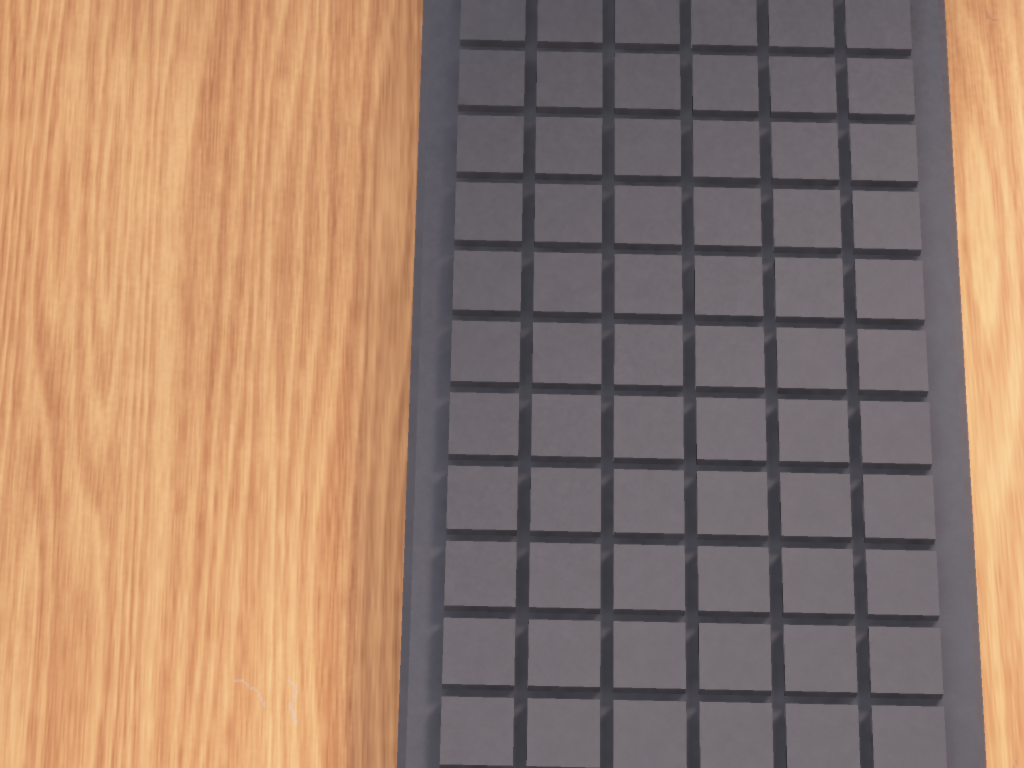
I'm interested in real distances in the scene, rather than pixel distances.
distance from the point at (355, 54) to the point at (738, 687) is roughly 20.0 cm
The point at (861, 615) and the point at (472, 43) sit about 17.6 cm from each other.
By my estimate, the point at (549, 672) is 73.7 cm from the camera.
The z-distance from the camera to the point at (472, 43) is 81.7 cm.
